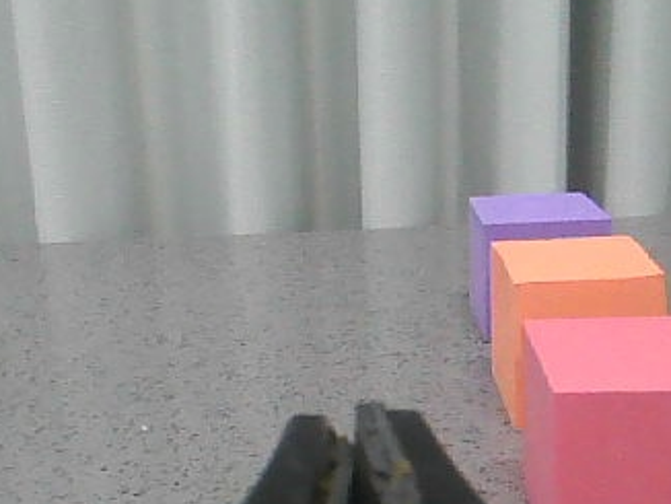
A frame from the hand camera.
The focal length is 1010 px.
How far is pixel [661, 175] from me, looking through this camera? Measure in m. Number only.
0.731
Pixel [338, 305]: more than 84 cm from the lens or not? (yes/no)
no
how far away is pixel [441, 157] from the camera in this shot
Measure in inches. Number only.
28.7
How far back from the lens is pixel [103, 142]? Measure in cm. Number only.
72.3
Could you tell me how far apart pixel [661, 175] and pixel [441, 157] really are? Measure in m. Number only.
0.160
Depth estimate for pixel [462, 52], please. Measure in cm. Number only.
71.5
